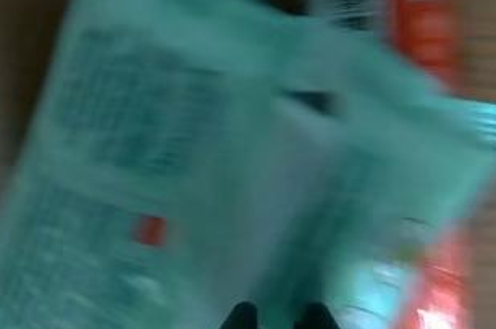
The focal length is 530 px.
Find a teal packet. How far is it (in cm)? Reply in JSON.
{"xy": [202, 197], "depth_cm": 8.6}
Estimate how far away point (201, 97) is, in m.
0.084
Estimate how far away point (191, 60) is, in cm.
8.4
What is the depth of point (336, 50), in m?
0.088
